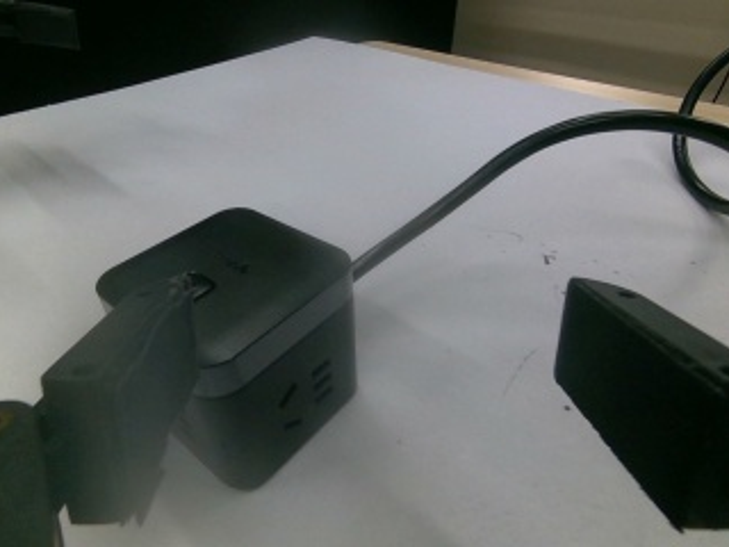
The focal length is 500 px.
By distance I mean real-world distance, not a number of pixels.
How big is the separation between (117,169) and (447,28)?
1.230 metres

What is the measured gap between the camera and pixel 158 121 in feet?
1.346

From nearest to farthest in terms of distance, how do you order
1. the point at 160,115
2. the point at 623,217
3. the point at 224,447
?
1. the point at 224,447
2. the point at 623,217
3. the point at 160,115

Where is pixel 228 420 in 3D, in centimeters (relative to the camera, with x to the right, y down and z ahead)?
(-3.6, 3.8, 12.7)

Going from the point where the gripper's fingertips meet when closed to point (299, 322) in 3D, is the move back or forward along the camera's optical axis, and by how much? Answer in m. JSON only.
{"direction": "forward", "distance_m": 0.021}

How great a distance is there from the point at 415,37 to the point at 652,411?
132.8 centimetres

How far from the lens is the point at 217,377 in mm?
118

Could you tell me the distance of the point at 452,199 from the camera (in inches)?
7.96

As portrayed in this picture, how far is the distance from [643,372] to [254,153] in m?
0.316

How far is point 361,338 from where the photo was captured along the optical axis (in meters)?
0.202

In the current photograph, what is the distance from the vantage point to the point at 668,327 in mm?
74

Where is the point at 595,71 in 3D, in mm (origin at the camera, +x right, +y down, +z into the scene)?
(611, -535, 1350)

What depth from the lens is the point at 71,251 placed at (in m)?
0.259

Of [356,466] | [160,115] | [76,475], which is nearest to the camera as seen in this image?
[76,475]

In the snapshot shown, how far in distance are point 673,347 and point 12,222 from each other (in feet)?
1.108

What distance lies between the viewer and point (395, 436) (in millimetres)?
165

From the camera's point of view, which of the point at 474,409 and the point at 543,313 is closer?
the point at 474,409

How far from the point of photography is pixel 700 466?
0.064 meters

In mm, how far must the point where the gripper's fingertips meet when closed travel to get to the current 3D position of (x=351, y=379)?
66

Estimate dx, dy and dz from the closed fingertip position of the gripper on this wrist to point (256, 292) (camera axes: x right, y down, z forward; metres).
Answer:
(-0.031, -0.001, 0.021)

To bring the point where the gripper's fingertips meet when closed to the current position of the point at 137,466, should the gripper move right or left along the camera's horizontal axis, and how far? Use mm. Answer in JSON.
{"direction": "left", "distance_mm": 33}

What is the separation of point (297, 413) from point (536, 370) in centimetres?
9.1

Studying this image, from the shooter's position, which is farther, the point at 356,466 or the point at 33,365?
the point at 33,365

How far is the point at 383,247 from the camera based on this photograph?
0.202 meters

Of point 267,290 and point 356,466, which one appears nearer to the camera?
point 267,290

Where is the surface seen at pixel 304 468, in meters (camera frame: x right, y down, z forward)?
(-0.019, 0.062, 0.157)

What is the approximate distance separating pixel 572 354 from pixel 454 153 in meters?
0.261
